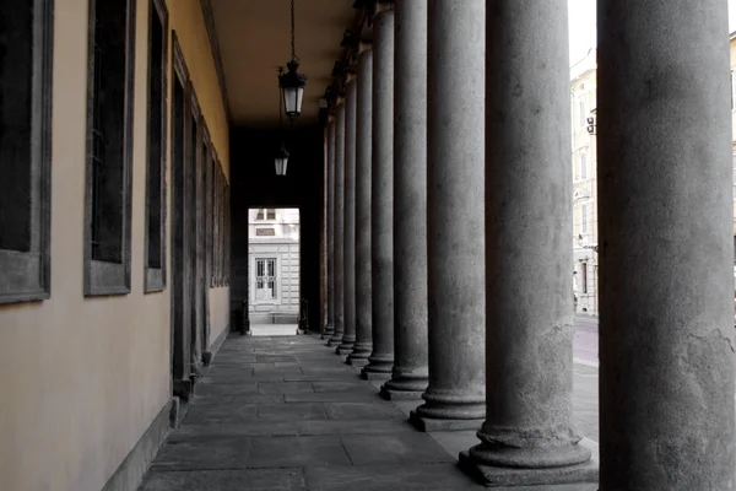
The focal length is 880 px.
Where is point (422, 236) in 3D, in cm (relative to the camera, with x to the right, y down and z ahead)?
(67, -11, 1081)

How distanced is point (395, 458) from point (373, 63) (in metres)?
7.89

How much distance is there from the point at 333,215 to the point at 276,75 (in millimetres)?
3640

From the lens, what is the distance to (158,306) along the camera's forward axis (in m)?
8.29

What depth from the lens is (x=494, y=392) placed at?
21.5 feet

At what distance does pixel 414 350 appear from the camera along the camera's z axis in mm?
10633

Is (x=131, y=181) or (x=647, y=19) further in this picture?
(x=131, y=181)

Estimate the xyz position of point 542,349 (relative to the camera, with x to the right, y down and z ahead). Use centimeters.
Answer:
(127, 75, 638)

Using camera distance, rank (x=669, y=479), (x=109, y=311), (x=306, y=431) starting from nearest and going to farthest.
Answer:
(x=669, y=479) < (x=109, y=311) < (x=306, y=431)

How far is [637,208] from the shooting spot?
13.4 feet

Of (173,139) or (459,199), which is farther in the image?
(173,139)

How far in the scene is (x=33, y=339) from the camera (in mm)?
3805

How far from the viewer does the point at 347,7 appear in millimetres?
16500

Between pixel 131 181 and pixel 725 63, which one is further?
pixel 131 181

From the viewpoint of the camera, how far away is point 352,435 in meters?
8.36

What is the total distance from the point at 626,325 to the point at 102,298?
10.2ft

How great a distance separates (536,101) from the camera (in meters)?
6.50

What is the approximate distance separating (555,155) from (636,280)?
2560 mm

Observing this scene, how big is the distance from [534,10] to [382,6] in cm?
703

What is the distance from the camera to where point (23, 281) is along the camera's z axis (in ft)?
11.9

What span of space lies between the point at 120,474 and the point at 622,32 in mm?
4119

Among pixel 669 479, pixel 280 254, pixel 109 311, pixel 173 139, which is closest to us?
pixel 669 479

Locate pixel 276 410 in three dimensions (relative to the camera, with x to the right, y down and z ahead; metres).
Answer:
(-1.04, 1.88, 9.98)
